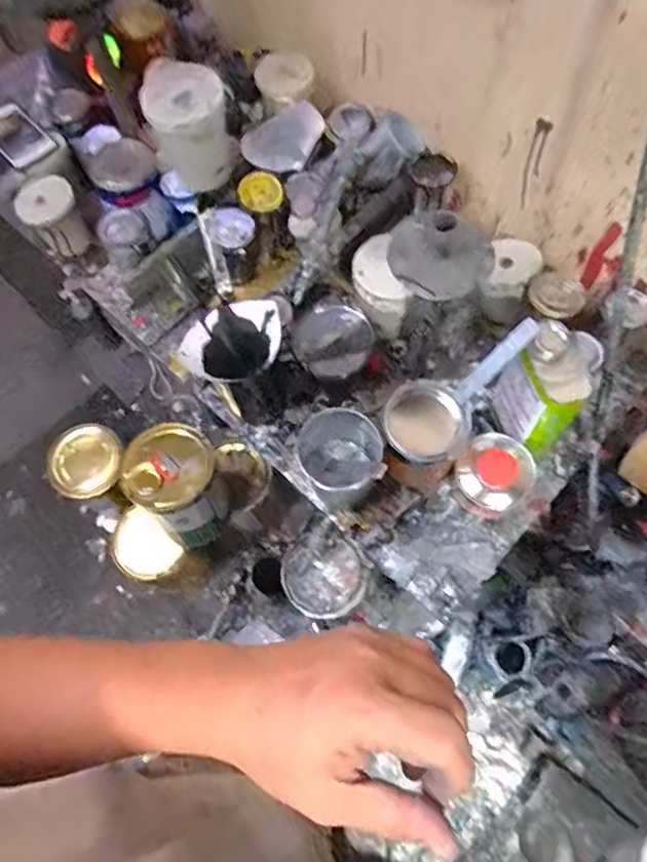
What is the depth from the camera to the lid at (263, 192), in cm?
90.9
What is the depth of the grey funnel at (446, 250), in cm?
61.2
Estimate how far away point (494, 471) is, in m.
0.753
